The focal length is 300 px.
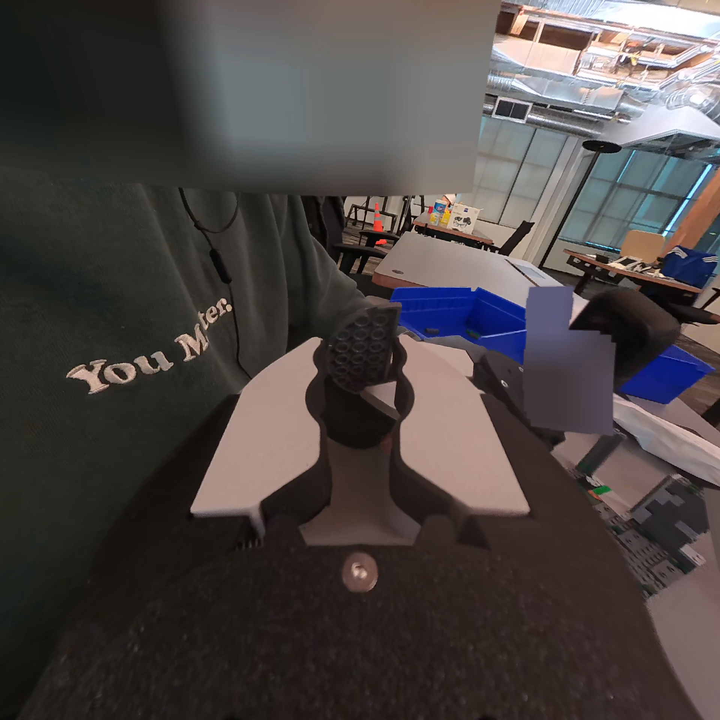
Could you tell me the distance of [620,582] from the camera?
0.052 m

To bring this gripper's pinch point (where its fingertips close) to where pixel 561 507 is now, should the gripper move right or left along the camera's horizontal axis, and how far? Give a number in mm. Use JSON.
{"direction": "right", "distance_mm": 42}

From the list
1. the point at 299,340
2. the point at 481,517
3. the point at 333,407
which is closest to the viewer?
the point at 481,517

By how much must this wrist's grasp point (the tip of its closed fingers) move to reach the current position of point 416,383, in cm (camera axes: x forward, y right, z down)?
(-4.5, 1.8, 1.6)

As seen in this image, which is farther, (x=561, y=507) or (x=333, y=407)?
(x=333, y=407)

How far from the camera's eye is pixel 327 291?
40.3cm

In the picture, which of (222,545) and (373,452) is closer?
(222,545)

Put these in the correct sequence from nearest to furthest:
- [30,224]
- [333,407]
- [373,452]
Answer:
[30,224]
[373,452]
[333,407]

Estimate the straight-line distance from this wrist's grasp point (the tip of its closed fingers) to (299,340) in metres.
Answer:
0.280

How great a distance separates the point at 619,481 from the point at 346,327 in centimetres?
47.7

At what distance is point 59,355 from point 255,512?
0.135 metres

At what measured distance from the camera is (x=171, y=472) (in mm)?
70

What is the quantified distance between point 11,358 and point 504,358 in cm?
27.8

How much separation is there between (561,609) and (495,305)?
0.762 m

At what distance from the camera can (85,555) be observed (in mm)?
150

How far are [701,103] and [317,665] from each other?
6.088 metres

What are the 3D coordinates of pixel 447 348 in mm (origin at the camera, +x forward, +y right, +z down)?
(213, 62, -8)

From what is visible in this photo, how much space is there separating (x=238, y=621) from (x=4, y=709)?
0.220 m

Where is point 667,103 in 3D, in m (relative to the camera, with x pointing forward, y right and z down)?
(3.808, 3.879, -3.231)

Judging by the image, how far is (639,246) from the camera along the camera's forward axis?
2.701 m

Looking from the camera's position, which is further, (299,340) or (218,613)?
(299,340)

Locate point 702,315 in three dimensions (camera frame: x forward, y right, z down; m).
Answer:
(2.898, 3.283, -0.426)

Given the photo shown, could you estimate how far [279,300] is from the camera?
0.312 metres

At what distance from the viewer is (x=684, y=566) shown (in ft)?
1.000

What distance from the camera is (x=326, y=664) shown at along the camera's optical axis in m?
0.040

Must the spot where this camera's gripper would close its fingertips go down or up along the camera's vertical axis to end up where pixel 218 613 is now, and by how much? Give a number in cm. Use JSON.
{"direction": "down", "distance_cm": 4.6}

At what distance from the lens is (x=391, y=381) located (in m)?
0.164
